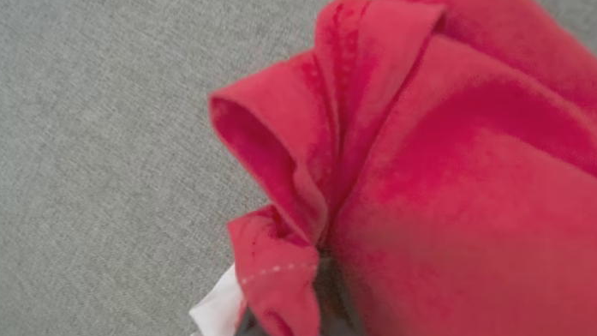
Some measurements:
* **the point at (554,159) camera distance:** 96 mm.
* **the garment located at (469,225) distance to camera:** 98 mm.
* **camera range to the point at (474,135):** 100 mm.
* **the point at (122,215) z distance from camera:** 141 mm.
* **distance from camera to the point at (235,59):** 133 mm.
